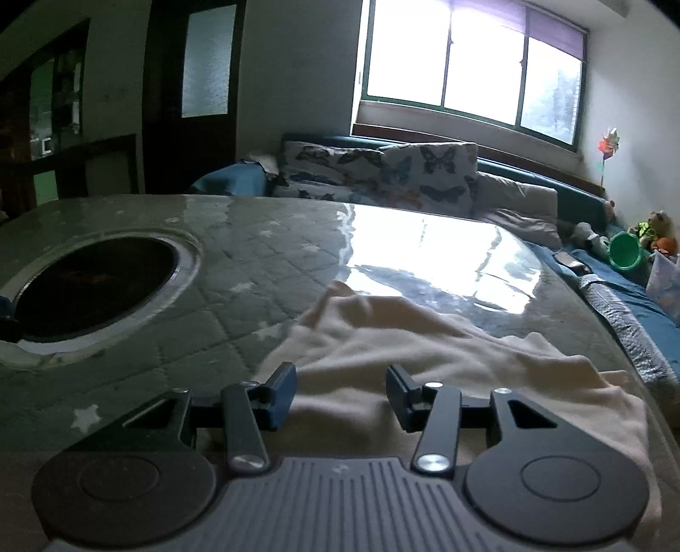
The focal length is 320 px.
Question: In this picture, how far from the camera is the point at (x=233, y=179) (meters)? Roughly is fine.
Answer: roughly 1.3 m

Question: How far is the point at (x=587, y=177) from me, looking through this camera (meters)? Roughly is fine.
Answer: roughly 2.1 m

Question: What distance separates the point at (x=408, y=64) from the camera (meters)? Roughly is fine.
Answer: roughly 2.1 m

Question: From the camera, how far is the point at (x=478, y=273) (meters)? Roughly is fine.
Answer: roughly 0.4 m

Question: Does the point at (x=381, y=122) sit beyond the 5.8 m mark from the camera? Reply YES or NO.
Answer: NO

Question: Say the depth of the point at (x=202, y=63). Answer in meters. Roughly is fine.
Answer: roughly 2.0 m

